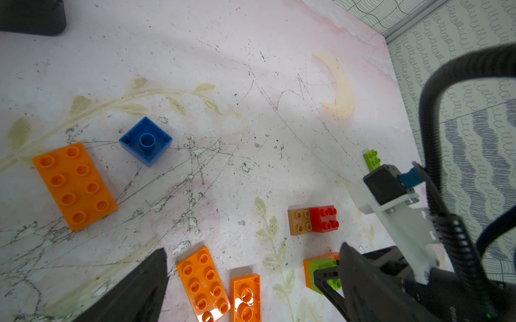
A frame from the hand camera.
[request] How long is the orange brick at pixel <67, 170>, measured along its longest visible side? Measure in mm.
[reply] 63 mm.
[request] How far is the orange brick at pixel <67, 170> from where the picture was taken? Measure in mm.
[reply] 146 mm.
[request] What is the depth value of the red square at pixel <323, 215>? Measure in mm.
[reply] 245 mm.
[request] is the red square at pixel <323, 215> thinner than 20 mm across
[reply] No.
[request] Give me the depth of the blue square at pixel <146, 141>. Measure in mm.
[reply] 174 mm.
